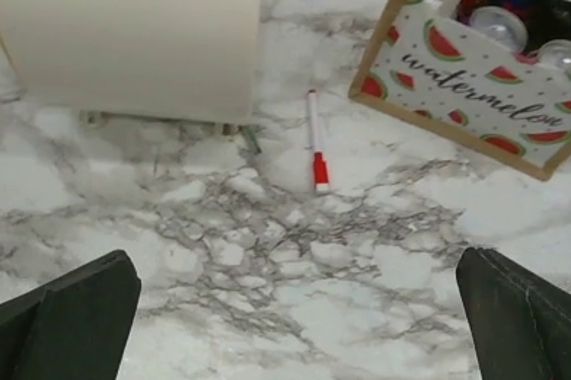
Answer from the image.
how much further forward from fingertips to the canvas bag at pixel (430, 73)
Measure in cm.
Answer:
32.9
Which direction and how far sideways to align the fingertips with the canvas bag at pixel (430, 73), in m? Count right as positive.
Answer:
0.103
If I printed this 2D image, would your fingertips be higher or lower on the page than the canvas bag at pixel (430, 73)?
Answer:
lower
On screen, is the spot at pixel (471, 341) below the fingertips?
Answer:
yes
